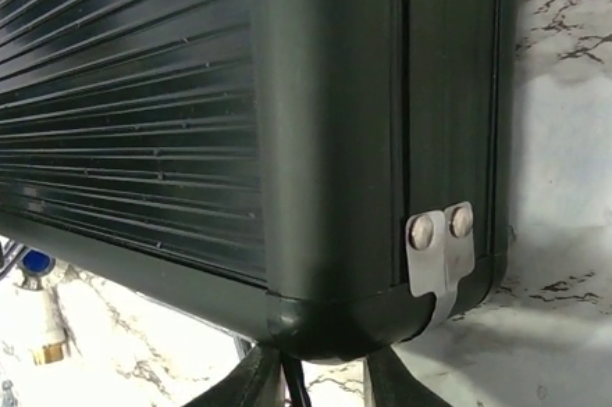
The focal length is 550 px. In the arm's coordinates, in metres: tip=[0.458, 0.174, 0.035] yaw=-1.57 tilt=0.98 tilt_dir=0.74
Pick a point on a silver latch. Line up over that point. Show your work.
Silver latch: pixel (438, 235)
Going straight down, the gripper lands at: (381, 326)
Error right in the picture ≈ 0.047 m
Error up in the picture ≈ 0.036 m
Picture right, in the arm's axes = (cos(yaw), sin(yaw)) = (cos(-1.57), sin(-1.57)) = (0.001, -1.000)
Picture up, in the arm's axes = (-sin(yaw), cos(yaw)) = (1.000, 0.001)
Move = error right * picture right + error up * picture up = 0.047 * (0.001, -1.000) + 0.036 * (1.000, 0.001) = (0.036, -0.047) m
New position = tip + move = (0.458, 0.174) + (0.036, -0.047) = (0.494, 0.127) m
Length of the move = sqrt(0.036^2 + (-0.047)^2) = 0.059 m
Lined up already (within 0.02 m)? 0.059 >= 0.02, so no
